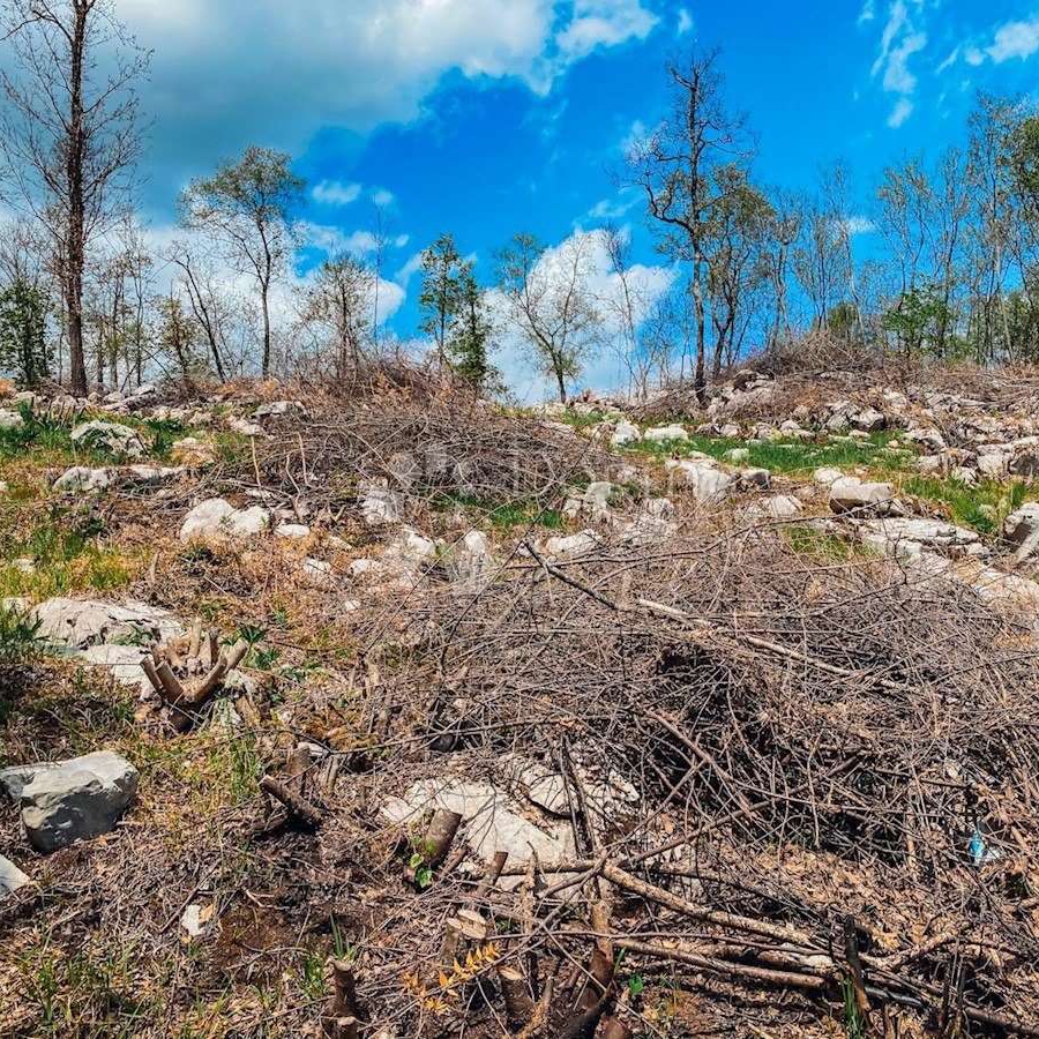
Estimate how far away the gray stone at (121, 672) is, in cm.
317.0
